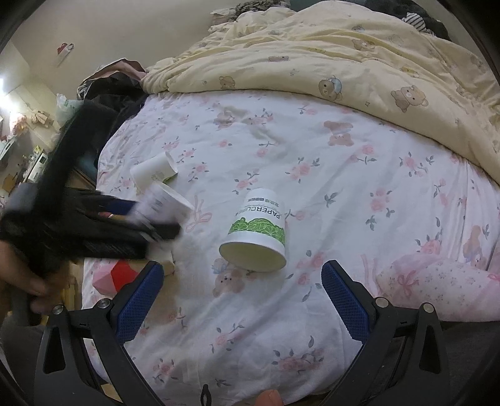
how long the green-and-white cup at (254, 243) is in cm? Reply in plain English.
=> I'd say 8.9 cm.
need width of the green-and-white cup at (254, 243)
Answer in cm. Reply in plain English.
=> Somewhere near 6.0 cm.
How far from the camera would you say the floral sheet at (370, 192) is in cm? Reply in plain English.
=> That's 20.5 cm.
